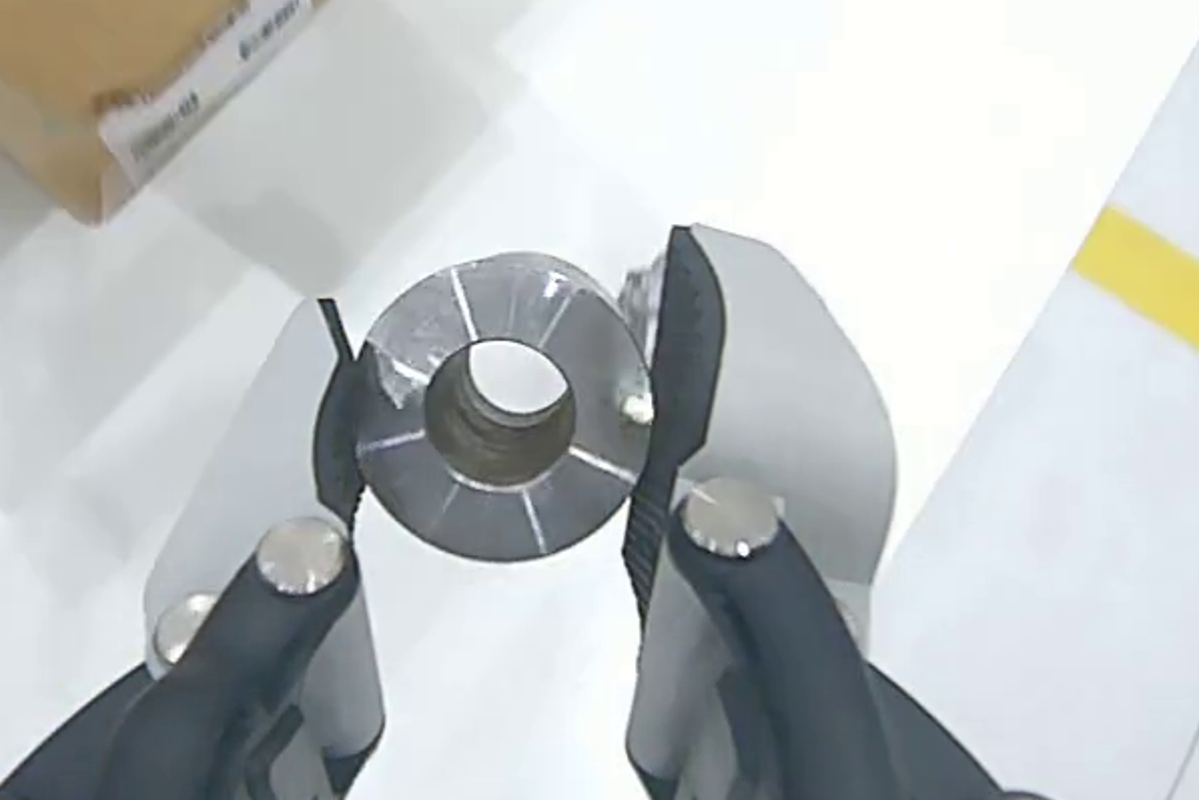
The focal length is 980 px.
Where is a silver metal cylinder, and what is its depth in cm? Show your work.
Pixel: (572, 460)
Edges: (503, 253), (503, 562)
Size in pixels = 562 - 253 = 309 px
Physical size ~ 3.5 cm
Depth = focal length * physical size / size in pixels = 980 * 3.5 / 309 = 11.1 cm
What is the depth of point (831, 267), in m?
0.373
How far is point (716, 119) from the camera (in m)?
0.388
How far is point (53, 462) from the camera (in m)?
0.345
